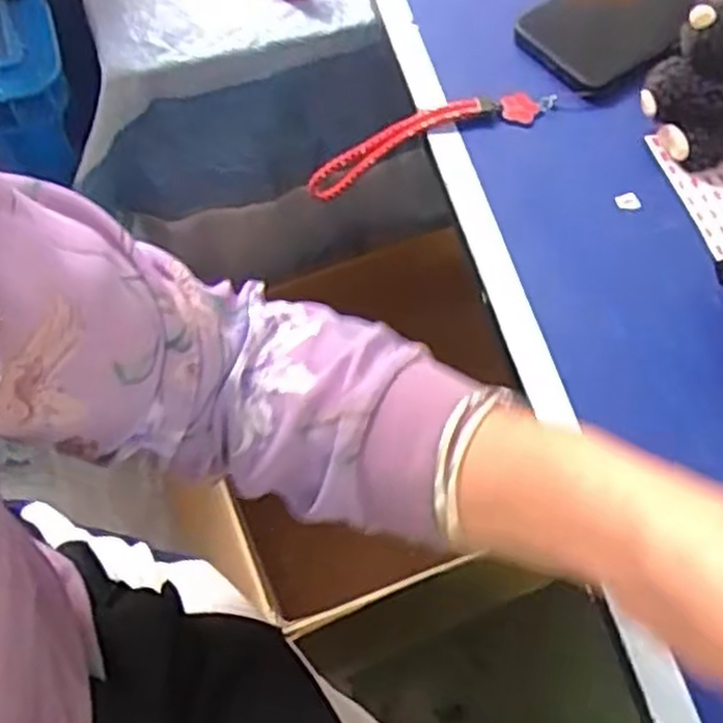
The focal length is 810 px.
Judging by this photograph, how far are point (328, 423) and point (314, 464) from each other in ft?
0.067

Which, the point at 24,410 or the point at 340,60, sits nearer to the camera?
the point at 24,410

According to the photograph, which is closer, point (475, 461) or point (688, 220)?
point (475, 461)

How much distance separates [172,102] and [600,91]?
30.1 centimetres

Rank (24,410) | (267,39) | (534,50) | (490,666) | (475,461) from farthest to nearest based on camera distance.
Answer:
(490,666) → (267,39) → (534,50) → (475,461) → (24,410)

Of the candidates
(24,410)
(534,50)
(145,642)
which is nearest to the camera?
(24,410)

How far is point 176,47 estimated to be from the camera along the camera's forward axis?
556 mm

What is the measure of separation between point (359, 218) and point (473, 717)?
51.8 centimetres

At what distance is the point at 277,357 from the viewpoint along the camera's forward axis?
0.372m

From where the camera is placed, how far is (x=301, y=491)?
0.378 meters

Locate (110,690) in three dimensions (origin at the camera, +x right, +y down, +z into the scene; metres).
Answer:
(-0.119, 0.157, 0.406)

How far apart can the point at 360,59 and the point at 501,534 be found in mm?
391

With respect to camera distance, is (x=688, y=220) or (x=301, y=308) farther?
(x=688, y=220)

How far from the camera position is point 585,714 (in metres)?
0.801

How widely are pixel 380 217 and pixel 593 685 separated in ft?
1.651

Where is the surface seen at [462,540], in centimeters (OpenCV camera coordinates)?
(4.2, 7.4, 33.8)

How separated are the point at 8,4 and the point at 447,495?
46.9 centimetres

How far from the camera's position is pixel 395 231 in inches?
29.79

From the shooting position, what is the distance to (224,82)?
1.894 ft

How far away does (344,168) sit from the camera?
506mm

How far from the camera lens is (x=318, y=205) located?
70.2 centimetres

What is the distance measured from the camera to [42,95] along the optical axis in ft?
1.816

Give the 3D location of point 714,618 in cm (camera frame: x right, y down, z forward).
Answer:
(11.2, 8.1, 25.2)
